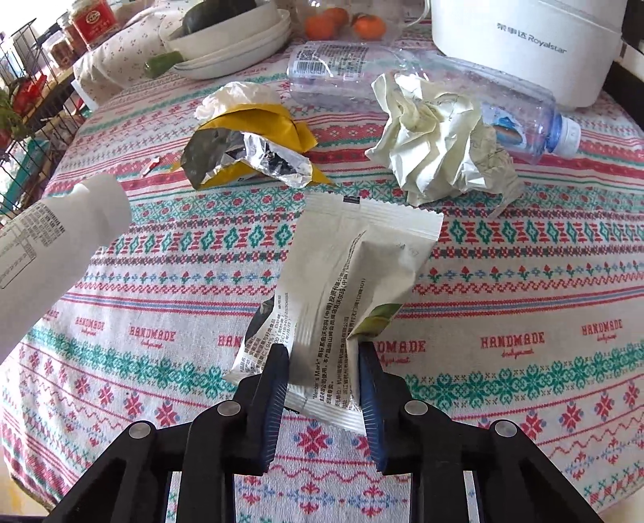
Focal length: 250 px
[request] From the camera's viewpoint, is pixel column 168, row 189 closer in than pixel column 190, row 165?
[reply] nope
[request] Depth estimate for pixel column 326, row 428, please. Give it in millimeters.
[reply] ~109 mm
[request] How far does the camera sit from pixel column 118, row 145 in millimeters?
[reply] ~253 mm
[request] Pixel column 127, row 422 is it farther from camera than pixel column 415, row 63?
[reply] nope
[request] How far is it from pixel column 326, row 428 over to pixel column 127, row 422 in millimeters?
[reply] ~116 mm
